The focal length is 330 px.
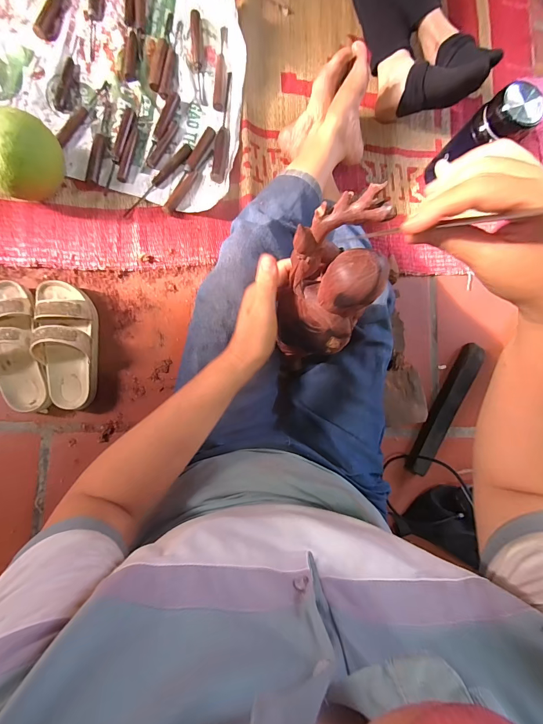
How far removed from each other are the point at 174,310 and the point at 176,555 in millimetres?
498

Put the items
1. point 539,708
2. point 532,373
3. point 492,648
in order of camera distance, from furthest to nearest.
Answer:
point 532,373, point 492,648, point 539,708

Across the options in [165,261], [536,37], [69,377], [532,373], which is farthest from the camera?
[536,37]

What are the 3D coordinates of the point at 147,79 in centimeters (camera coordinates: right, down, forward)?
(-24.6, -56.2, 65.6)

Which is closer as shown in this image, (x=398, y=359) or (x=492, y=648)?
(x=492, y=648)

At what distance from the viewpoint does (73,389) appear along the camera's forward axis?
583 mm

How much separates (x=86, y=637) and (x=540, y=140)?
115.9 cm

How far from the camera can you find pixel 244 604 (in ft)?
0.668

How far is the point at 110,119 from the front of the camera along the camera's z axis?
64.7cm

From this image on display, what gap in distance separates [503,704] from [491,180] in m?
0.283

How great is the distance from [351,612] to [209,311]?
35.2 centimetres

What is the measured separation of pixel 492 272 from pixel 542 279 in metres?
0.027

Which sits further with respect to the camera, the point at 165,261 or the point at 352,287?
the point at 165,261

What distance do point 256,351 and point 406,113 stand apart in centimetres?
70.4

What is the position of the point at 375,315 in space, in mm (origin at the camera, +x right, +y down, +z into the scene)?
(154, -69, 491)

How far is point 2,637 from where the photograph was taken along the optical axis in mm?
165

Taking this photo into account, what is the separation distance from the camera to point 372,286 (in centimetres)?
27.1

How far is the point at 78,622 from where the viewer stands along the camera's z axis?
16.5cm

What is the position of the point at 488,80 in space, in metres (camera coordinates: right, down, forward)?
(0.500, -0.647, 0.760)

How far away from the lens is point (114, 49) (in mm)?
655

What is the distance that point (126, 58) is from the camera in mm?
653

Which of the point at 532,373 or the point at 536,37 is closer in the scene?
the point at 532,373

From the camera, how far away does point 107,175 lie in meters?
0.638
